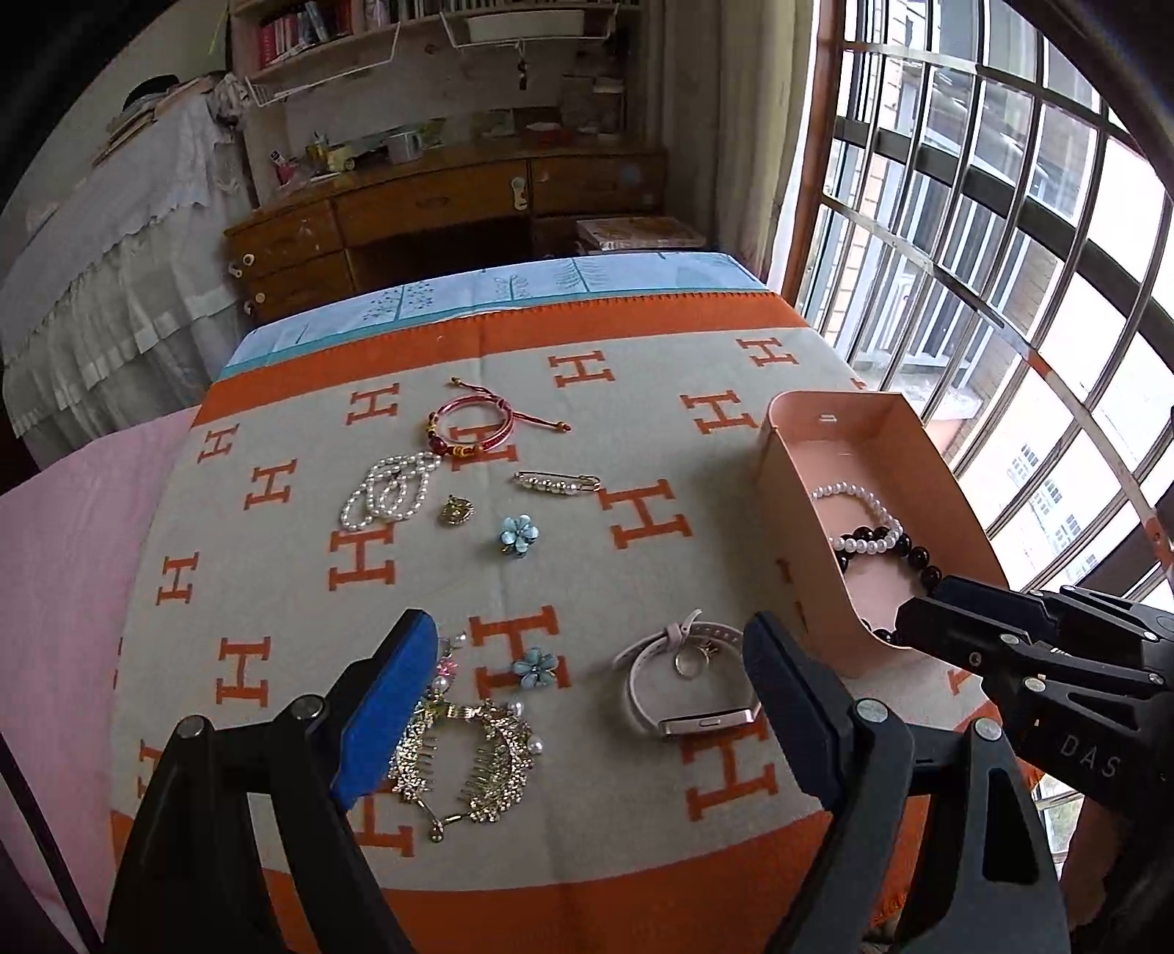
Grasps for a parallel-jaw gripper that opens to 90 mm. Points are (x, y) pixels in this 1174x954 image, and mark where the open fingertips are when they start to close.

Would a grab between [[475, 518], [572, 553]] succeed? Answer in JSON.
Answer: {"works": true}

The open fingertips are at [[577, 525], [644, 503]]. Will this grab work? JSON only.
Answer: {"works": false, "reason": "misses"}

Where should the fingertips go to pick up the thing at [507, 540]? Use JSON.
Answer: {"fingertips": [[484, 549], [557, 531]]}

